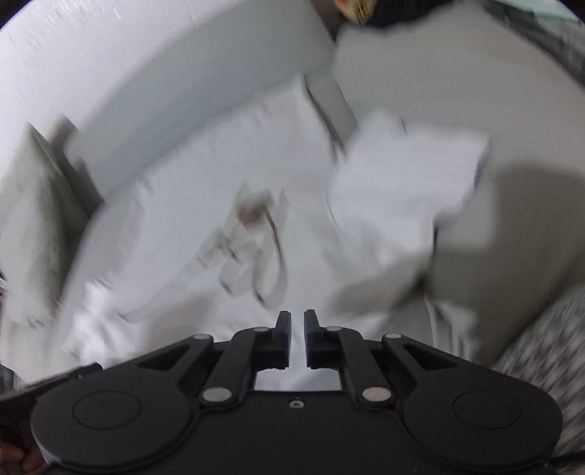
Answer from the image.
Q1. In this picture, how far from the camera is pixel column 205, row 321? In centimetres, please.
A1. 29 centimetres

Q2. whether pixel column 283, row 219 is farther from the viewer than pixel column 114, row 281
A2. no

Q3. Report the depth value at pixel column 168, row 266. In centimetres, please.
A3. 38 centimetres

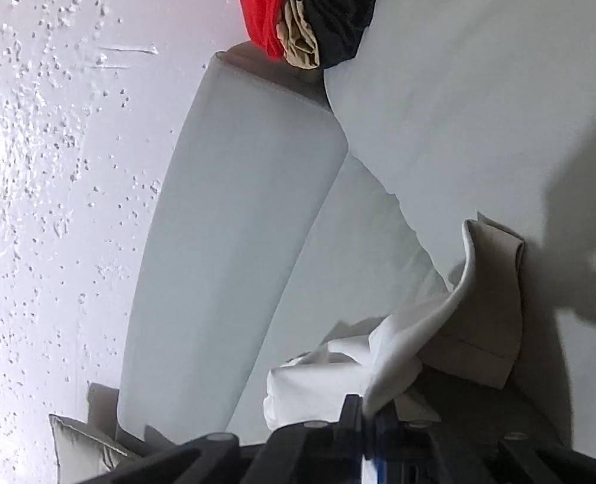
Q4. In this picture, how far from the camera is pixel column 177, row 231? In centimetres, please.
A4. 73 centimetres

Q5. whether pixel column 559, row 74 is farther from the viewer than pixel column 300, row 197
A5. no

Q6. Report the depth value at pixel column 269, row 318. In centimetres, please.
A6. 74 centimetres

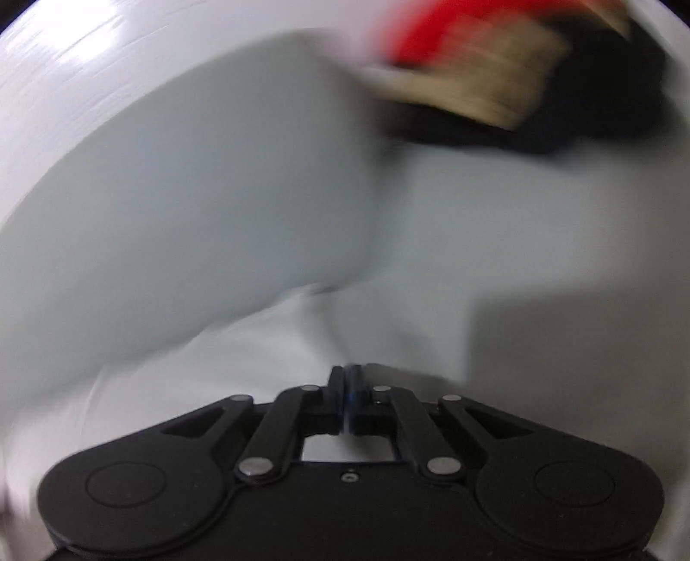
Q7. In this picture, how far from the camera is pixel column 444, row 165? In centimetres, please.
A7. 22 centimetres

Q8. whether pixel column 223, row 434 is farther from the viewer than pixel column 231, row 365
A8. no

Q9. Report the depth value at pixel column 157, row 468. In centimetres, please.
A9. 5 centimetres

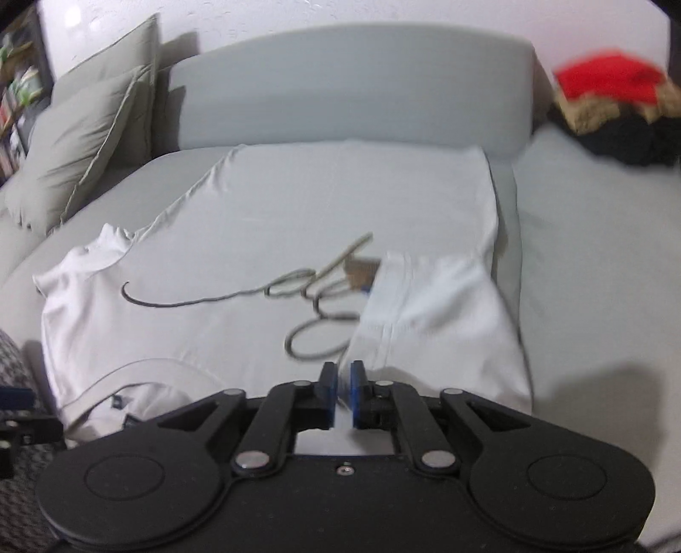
Q10. In this picture, how far from the camera is pixel column 296, row 362? In centimetres, please.
A10. 22 centimetres

Q11. whether pixel column 359, row 238 is farther from the viewer than pixel column 438, row 95
A11. no

Q12. Report the depth value at pixel column 319, row 217. In centimetres, please.
A12. 36 centimetres

